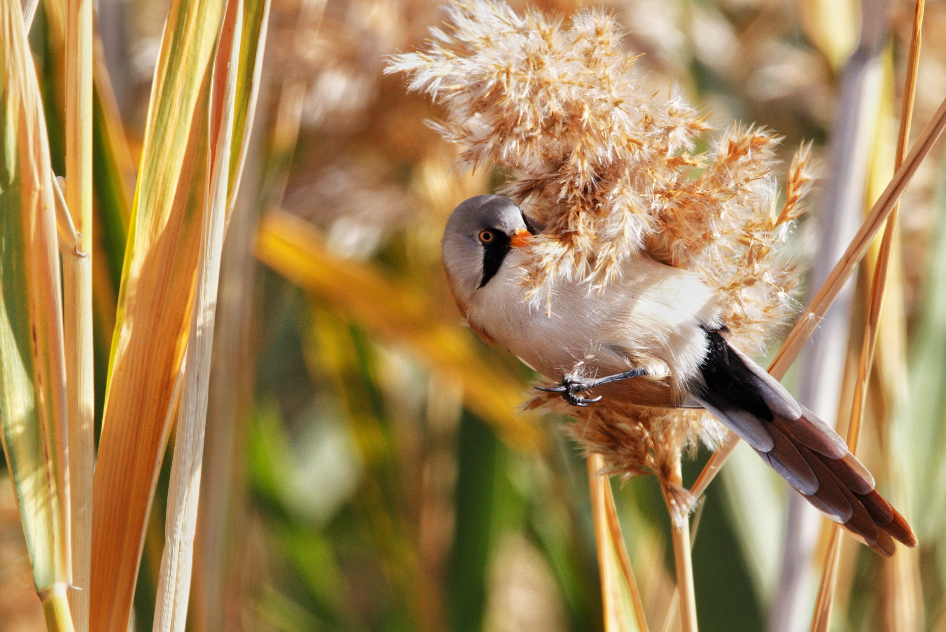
What's the distance from my viewpoint to the spot at (634, 387)? In cm, please. Leave out the unit. 24.0
Give an estimate of the distance between the spot at (62, 458) and the bearded reedling bird near (653, 358). In cm, please. Leave out the unit. 13.9
For the log: distance between the spot at (670, 305) and the spot at (522, 87)? In cm, please. Leave out the unit. 6.6
distance camera the bearded reedling bird
In cm, please. Leave out the unit. 23.6
Is the spot at (522, 87) in excess of 10 centimeters from the lens? yes
Please report the distance between the lens and the spot at (670, 305). In cm, please. Leave out the unit. 24.0
Please verify whether the lens is less than 27 centimeters from the spot at (62, 458). yes
